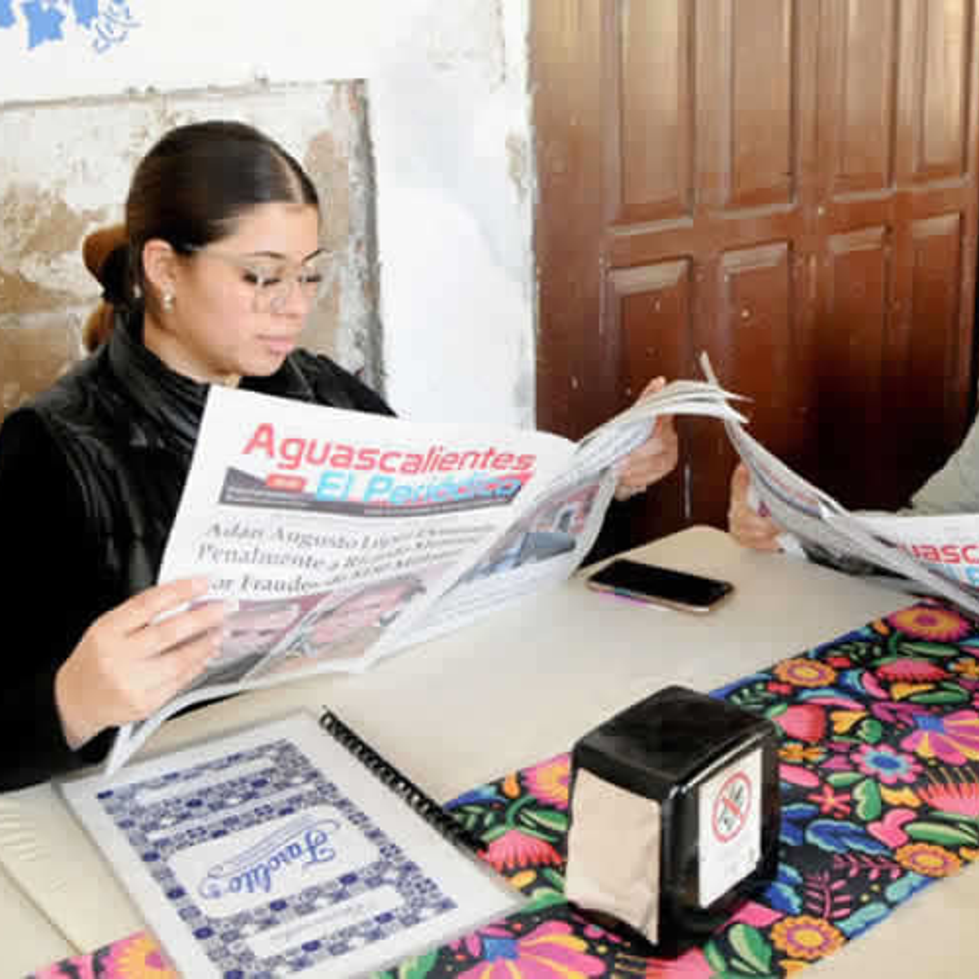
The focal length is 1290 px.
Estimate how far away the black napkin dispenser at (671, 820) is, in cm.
76.6
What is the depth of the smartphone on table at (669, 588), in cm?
129.2
